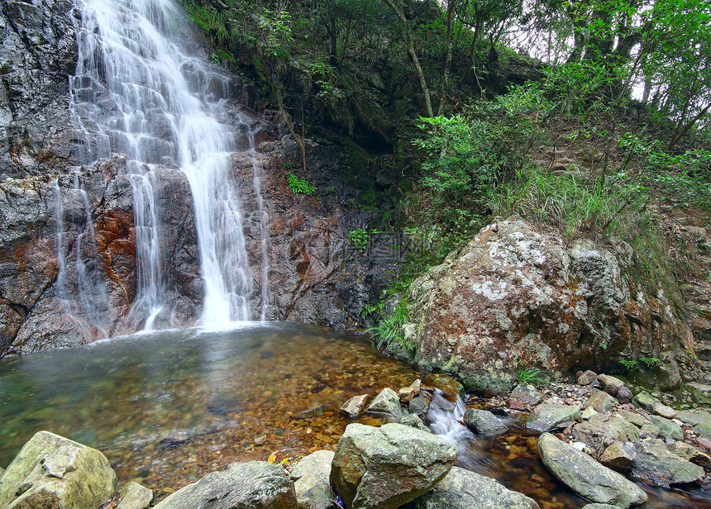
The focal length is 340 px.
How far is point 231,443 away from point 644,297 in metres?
5.77

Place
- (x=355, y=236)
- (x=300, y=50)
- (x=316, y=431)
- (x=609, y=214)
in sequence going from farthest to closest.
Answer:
(x=300, y=50) → (x=355, y=236) → (x=609, y=214) → (x=316, y=431)

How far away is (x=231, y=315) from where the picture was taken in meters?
7.56

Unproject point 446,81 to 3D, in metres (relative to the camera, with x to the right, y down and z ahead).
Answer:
(2.44, -4.63, 8.98)

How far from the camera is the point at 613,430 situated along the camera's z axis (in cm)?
334

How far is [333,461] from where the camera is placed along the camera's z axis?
2.45 metres

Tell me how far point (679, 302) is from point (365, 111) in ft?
29.6

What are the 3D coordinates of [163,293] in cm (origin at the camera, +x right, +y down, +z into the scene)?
(-411, 84, 718)

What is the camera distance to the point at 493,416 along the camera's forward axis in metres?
3.78

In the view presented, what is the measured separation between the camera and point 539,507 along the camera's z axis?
8.18ft

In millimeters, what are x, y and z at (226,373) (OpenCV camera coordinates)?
(-1872, 1728, 4863)

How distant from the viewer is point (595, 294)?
474 centimetres

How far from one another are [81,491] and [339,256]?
21.7 ft

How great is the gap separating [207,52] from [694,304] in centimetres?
1383

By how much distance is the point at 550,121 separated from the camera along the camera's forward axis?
21.1 ft

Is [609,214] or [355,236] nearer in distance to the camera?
[609,214]

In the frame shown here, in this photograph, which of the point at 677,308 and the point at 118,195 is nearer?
the point at 677,308

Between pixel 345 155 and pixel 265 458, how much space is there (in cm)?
898

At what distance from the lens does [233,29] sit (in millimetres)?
10594

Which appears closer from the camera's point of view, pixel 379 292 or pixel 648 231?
pixel 648 231

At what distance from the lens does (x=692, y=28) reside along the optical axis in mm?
5004

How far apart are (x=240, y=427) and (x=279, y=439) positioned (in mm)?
488

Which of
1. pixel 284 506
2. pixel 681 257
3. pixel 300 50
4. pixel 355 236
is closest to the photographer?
pixel 284 506
